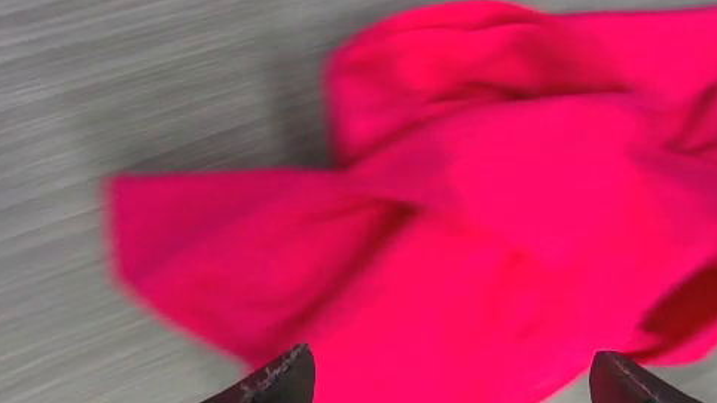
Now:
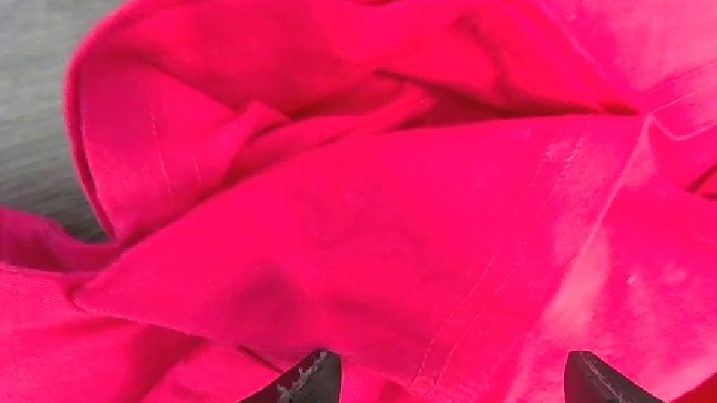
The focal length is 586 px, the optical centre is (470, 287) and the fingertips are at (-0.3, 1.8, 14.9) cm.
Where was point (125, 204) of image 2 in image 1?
[343, 149]
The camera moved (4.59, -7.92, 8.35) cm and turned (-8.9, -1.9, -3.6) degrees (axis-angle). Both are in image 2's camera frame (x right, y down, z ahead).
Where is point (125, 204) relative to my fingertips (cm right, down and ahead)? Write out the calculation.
Same point in image 1: (343, 149)
Lens distortion: small
Corrected for the turn = (343, 149) rotated by (8.9, 1.9, 3.6) degrees = (369, 42)
Shift in x = 369 − 125 = 244 px
Pixels from centre = 369 − 470 = -101 px
Depth = (focal length × move right − pixels from centre × move ahead) / shift = (586 × 4.59 − (-101) × 8.35) / 244 = (2689.74 − (-843.35)) / 244 = 3533.09 / 244 = 14.5 cm
Right of the camera = (x − centre x) × depth / focal length = (125 − 470) × 14.5 / 586 = -8.5 cm
Down from the camera = (y − centre y) × depth / focal length = (204 − 287) × 14.5 / 586 = -2.1 cm
Offset = (right, down, depth) − fingertips = (-8.5, -2.1, 14.5) − (-0.3, 1.8, 14.9) = (-8.2, -3.9, -0.4) cm
Between the fingers? no
